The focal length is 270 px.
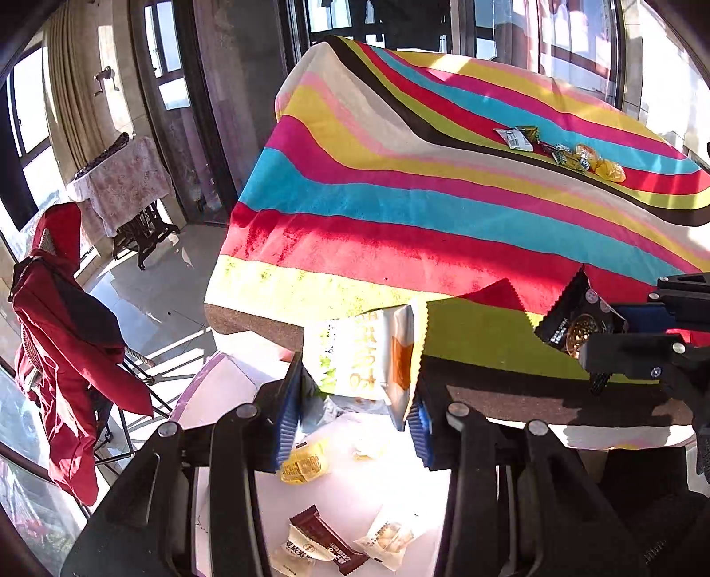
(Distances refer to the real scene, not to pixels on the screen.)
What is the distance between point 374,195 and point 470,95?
39.8 cm

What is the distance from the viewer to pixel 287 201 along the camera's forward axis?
25.4 cm

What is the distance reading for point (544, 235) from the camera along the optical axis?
0.198 meters

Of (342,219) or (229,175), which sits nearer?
(342,219)

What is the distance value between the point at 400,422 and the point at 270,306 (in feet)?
0.370

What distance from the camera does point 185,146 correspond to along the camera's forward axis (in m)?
1.324

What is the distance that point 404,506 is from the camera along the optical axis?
0.804 ft

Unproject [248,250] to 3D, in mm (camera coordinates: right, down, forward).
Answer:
(-85, -34, 208)

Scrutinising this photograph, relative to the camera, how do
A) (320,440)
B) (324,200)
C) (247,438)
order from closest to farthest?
(247,438) → (324,200) → (320,440)

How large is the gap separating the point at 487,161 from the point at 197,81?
135.8cm

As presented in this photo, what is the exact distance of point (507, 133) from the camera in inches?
14.36

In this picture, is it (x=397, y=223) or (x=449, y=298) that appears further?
(x=397, y=223)

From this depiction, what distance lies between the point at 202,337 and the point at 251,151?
94.3cm

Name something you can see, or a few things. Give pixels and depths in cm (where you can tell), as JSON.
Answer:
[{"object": "pale wrapped biscuit", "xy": [388, 537]}, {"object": "pale pink-rimmed round tray", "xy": [355, 488], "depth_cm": 26.8}, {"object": "red jacket", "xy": [66, 337]}, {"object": "small yellow wrapped candy", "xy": [305, 465], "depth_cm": 26.9}, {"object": "dark brown bar wrapper", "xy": [328, 539]}]

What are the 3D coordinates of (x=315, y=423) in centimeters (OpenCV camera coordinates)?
(-1.4, 4.9, 9.3)

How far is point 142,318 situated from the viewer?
1.122 meters

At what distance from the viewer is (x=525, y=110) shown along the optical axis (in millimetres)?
384

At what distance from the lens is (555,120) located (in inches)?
14.56
